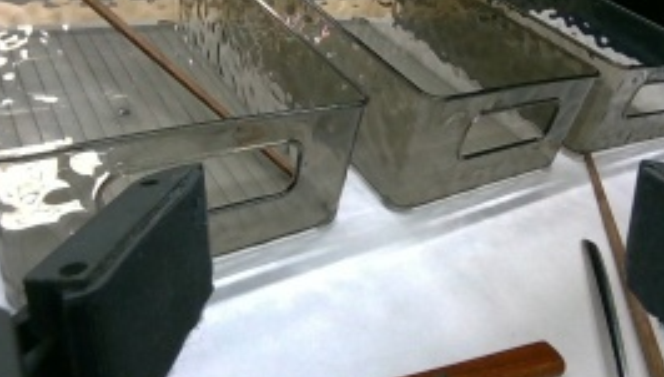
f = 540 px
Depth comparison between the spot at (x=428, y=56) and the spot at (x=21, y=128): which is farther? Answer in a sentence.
My answer is the spot at (x=428, y=56).

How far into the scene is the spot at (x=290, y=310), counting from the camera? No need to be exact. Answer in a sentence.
It's about 244 mm away.

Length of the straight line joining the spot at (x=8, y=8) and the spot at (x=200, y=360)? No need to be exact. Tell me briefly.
Roughly 306 mm in a straight line.

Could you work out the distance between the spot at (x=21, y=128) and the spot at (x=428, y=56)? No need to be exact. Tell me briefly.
~322 mm

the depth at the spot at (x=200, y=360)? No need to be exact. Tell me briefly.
Maybe 218 mm.

